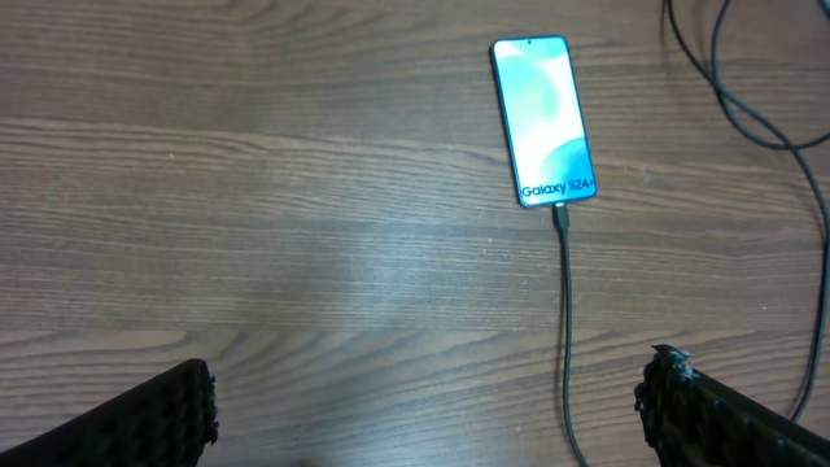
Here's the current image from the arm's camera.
Operator: how far ahead along the gripper direction is the phone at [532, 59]
[mm] Answer in a sentence.
Robot: The remaining forward travel before the fingers are even with the phone is 352 mm.
Operator: Operator question: is the phone to the gripper's left in this view?
Robot: no
Operator: In the camera's picture, would you move the gripper up or down to point at the phone? Answer in a sentence.
Robot: Judging by the wrist camera, the tool tip reaches alignment with the phone by moving up.
